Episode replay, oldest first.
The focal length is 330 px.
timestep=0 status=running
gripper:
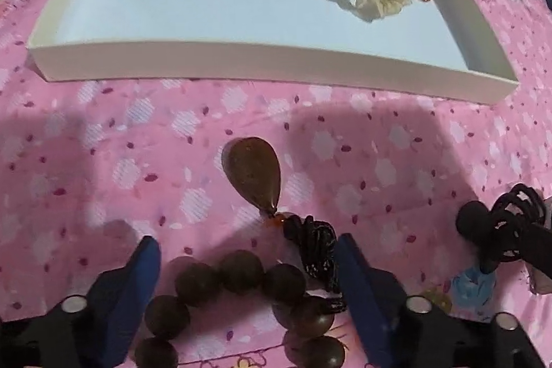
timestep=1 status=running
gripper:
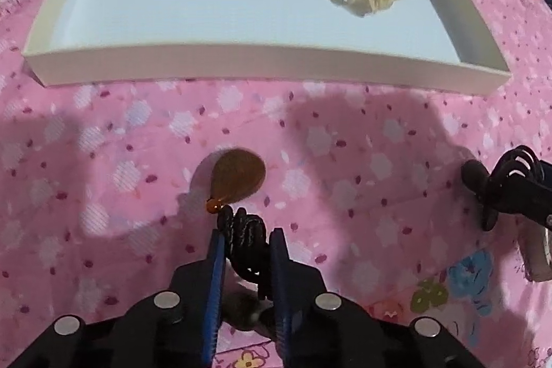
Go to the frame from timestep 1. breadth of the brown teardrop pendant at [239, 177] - 25 mm
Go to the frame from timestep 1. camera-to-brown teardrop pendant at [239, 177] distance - 155 mm
